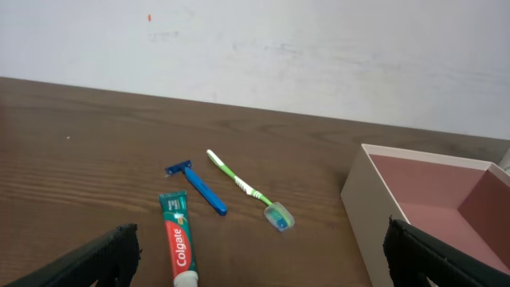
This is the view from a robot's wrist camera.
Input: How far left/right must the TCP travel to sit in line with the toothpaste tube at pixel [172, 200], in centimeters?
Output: 10.4 cm to the left.
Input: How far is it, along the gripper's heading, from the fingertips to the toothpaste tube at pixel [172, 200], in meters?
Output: 0.185 m ahead.
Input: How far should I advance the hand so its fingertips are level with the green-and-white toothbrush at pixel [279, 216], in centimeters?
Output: Looks like 17.6 cm.
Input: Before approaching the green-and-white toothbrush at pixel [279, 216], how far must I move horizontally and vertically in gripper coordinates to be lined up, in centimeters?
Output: It's 2.7 cm to the right and 14.7 cm down in the gripper's frame.
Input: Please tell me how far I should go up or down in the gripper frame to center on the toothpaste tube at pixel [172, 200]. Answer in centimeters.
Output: The up/down offset of the toothpaste tube at pixel [172, 200] from the tool axis, in the gripper frame, is 13.1 cm down.
